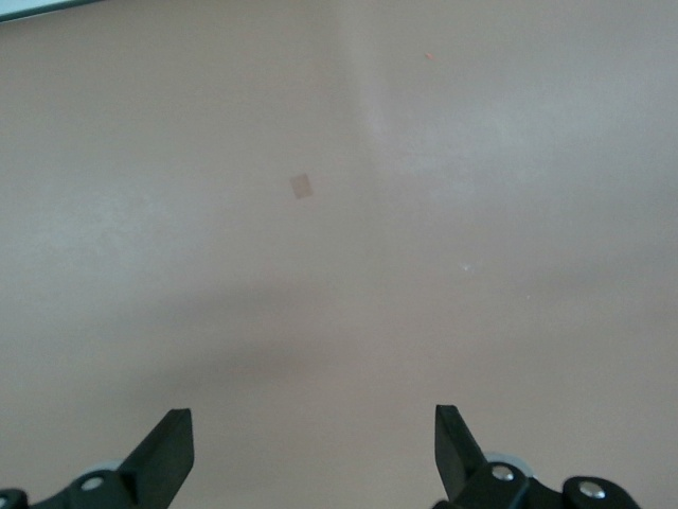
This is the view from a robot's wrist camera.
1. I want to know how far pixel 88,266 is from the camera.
56.3 centimeters.
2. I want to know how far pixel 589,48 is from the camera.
51.5 centimeters.
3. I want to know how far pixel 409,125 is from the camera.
53.1 centimeters.
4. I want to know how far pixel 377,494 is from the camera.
59.3 centimeters.
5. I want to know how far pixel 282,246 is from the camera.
55.3 centimeters.
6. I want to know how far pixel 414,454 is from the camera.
58.4 centimeters.
